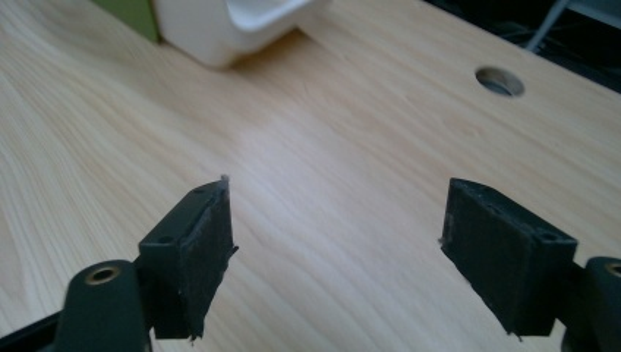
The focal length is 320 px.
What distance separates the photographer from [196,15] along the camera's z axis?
244 mm

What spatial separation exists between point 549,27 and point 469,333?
1.927 metres

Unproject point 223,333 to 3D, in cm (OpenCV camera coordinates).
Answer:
(-4.3, 7.9, 15.8)

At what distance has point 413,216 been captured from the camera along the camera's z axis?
21.2cm

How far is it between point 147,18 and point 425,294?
31.0 cm

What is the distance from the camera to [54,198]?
191 mm

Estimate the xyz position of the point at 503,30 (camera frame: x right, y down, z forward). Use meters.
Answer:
(1.100, -0.829, 1.800)

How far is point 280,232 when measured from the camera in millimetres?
194

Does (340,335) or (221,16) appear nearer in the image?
(340,335)

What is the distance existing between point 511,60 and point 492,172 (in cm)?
18.3

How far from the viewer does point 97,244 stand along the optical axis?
177 millimetres

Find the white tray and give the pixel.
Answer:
[221, 24]

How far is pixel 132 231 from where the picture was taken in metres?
0.184

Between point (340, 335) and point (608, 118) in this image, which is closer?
point (340, 335)

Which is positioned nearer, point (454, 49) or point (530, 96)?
point (530, 96)

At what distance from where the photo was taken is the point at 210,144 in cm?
22.9

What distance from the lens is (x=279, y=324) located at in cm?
16.4

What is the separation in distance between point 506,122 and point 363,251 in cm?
19.3
